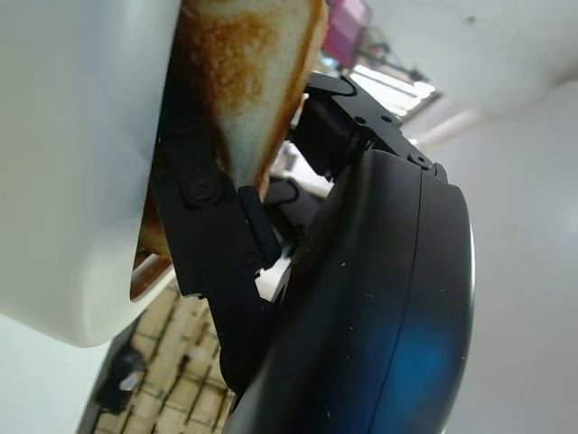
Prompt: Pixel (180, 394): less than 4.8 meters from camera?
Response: yep

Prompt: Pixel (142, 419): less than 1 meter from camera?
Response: nope

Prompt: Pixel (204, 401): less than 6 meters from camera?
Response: yep

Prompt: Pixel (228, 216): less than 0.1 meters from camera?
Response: yep

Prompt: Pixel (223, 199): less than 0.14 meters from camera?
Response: yep

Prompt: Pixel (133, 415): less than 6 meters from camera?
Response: yep

